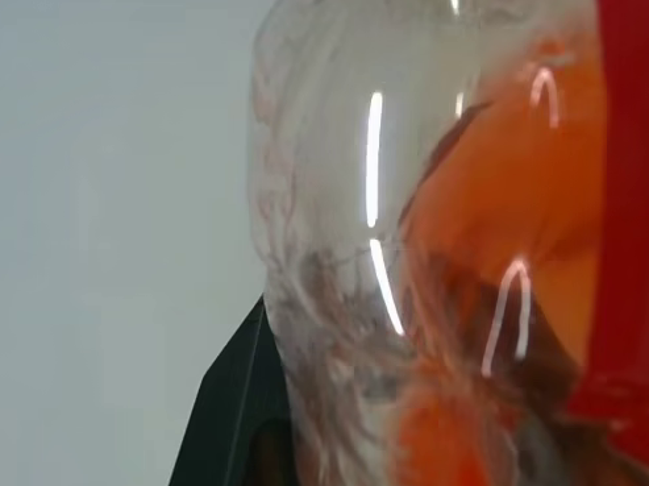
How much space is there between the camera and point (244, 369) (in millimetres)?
70

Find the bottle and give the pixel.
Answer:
(486, 245)

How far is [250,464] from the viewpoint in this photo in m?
0.065

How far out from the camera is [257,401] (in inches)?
2.70

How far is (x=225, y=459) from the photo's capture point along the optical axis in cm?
6.4
